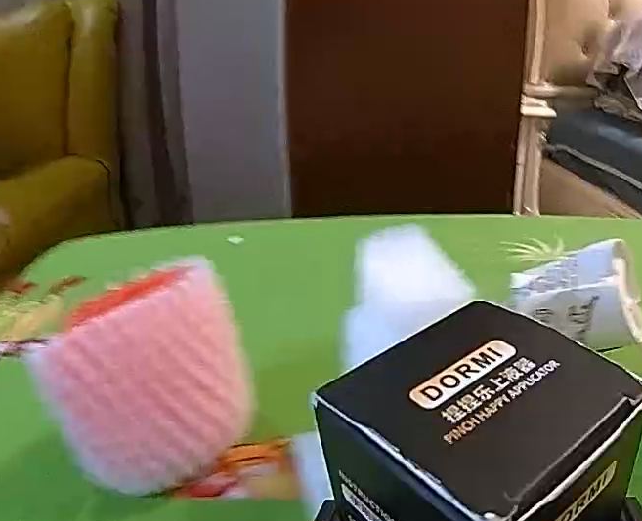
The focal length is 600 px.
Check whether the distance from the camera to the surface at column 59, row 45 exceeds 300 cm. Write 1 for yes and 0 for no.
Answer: 0
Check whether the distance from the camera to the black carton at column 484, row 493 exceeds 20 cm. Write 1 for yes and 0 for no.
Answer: 0
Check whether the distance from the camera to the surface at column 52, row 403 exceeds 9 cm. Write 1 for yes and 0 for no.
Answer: 1
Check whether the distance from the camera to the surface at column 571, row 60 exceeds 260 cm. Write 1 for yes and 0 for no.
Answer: 0
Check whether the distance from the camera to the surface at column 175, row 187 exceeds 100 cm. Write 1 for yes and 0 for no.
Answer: 1
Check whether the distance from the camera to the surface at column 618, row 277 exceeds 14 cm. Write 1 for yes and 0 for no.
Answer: 1
